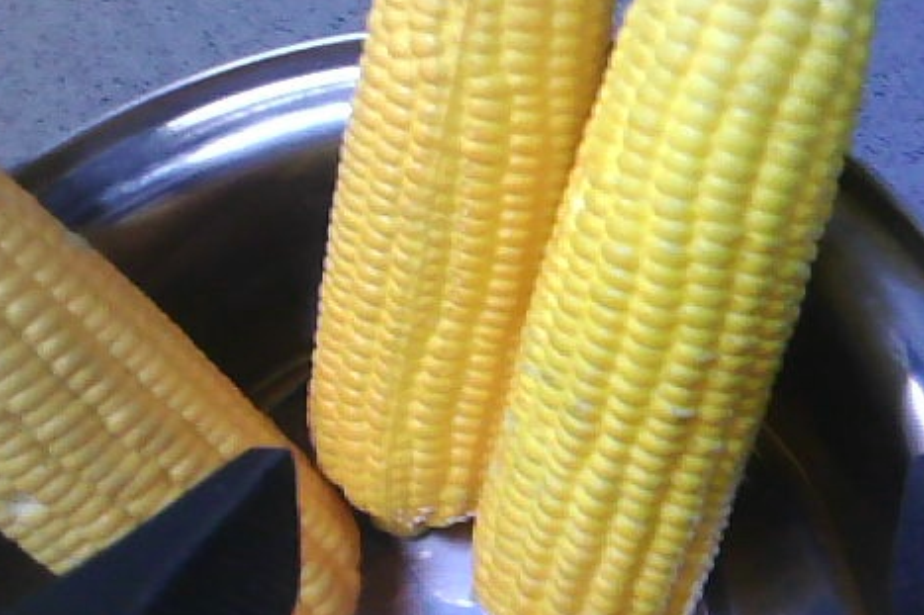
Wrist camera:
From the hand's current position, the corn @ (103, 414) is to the left.
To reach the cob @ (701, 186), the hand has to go right.
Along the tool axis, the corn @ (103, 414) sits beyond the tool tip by 6.0cm.
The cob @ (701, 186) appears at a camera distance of 15.6cm.
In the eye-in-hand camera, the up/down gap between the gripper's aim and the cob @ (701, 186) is 2.9cm up.
